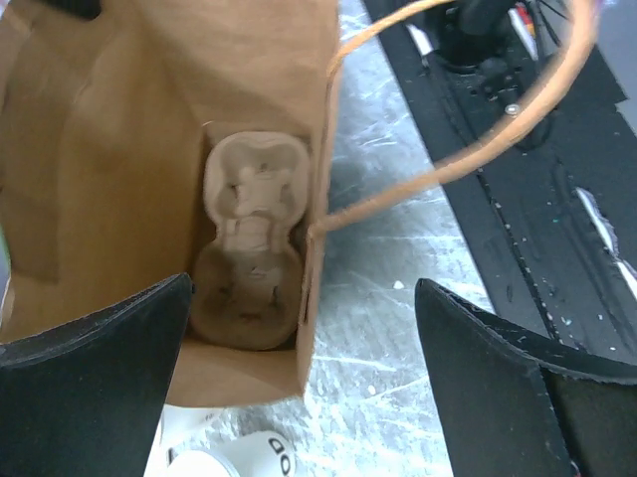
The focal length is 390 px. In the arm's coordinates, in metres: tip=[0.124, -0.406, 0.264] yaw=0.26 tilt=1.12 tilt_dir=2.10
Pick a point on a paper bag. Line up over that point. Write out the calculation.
Paper bag: at (120, 99)
Spot straight below the gripper: (440, 301)
Offset right in the picture ≈ -0.148 m
Offset up in the picture ≈ 0.124 m
Picture right, in the arm's axes = (cos(yaw), sin(yaw)) = (cos(0.26), sin(0.26)) = (0.966, 0.257)
Picture up, in the arm's axes = (-sin(yaw), cos(yaw)) = (-0.257, 0.966)
Move = offset right * picture right + offset up * picture up = -0.148 * (0.966, 0.257) + 0.124 * (-0.257, 0.966) = (-0.175, 0.082) m
Target = tip + move = (0.124, -0.406) + (-0.175, 0.082) = (-0.051, -0.324) m
Distance to move = sqrt((-0.175)^2 + 0.082^2) = 0.193 m
Lined up to begin with (within 0.02 m)? 0.193 >= 0.02, so no
